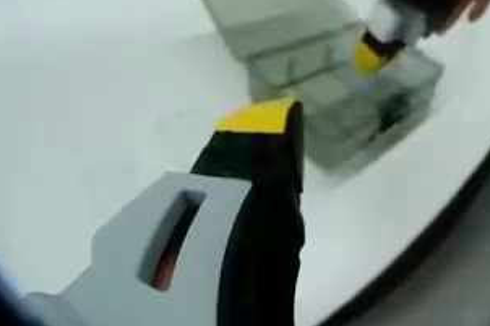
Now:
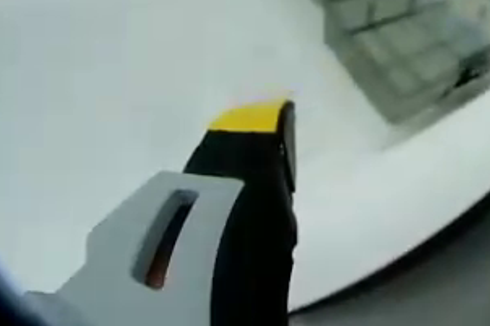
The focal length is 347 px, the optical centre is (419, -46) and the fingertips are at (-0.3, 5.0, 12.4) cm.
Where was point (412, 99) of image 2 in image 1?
[341, 145]
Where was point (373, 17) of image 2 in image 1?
[294, 72]
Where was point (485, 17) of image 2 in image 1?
[399, 66]
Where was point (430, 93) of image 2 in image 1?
[357, 139]
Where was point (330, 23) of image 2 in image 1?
[253, 79]
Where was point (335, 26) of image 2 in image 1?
[258, 82]
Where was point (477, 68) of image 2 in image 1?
[398, 112]
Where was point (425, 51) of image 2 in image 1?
[346, 102]
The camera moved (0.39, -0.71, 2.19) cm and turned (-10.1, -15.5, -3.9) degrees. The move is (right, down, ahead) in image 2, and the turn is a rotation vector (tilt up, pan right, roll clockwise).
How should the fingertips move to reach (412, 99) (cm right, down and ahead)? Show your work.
Match in image 1: (341, 145)
Lens distortion: too large to triangulate
Estimated depth ~ 23.1 cm
Right of the camera ~ -0.5 cm
Down from the camera ~ 10.3 cm
Offset = (right, down, depth) - fingertips = (-0.5, 10.3, 23.1) - (-0.3, 5.0, 12.4) = (-0.2, 5.3, 10.7) cm
Between the fingers? no
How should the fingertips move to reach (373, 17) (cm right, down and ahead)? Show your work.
Match in image 1: (294, 72)
Lens distortion: too large to triangulate
Estimated depth ~ 33.2 cm
Right of the camera = (x - centre x) * depth / focal length = (373 - 419) * 33.2 / 347 = -4.4 cm
Down from the camera = (y - centre y) * depth / focal length = (17 - (-46)) * 33.2 / 347 = 6.0 cm
Offset = (right, down, depth) - fingertips = (-4.4, 6.0, 33.2) - (-0.3, 5.0, 12.4) = (-4.1, 1.0, 20.8) cm
Between the fingers? no
